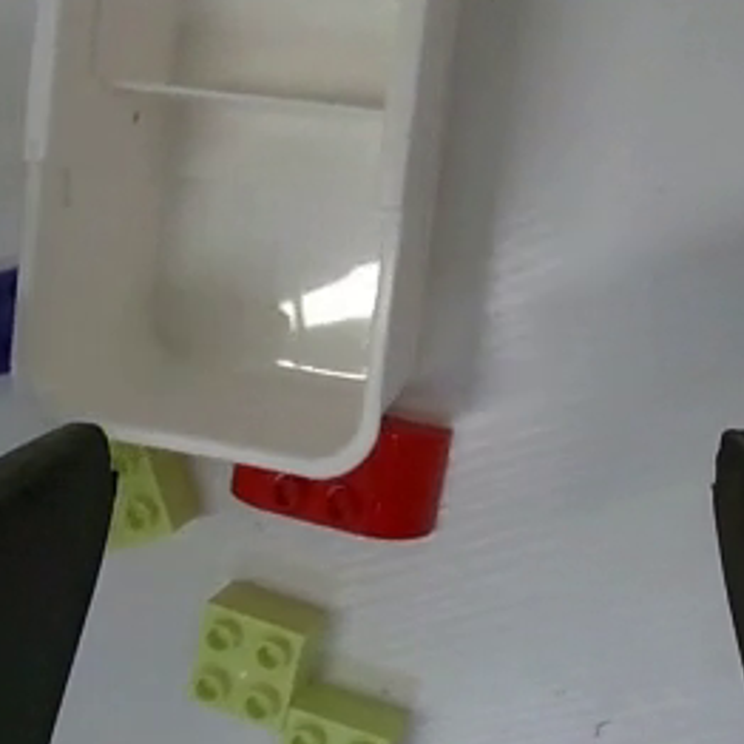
Input: Before I do anything, I need to know how wide the lime green lego at (259,640) is.
[A] 16 millimetres
[B] 70 millimetres
[C] 34 millimetres
Output: [C]
Input: The lime green lego at (259,640) and the lime green brick at (157,498): distance?
[A] 26 millimetres
[B] 100 millimetres
[C] 13 millimetres
[D] 51 millimetres
Output: [D]
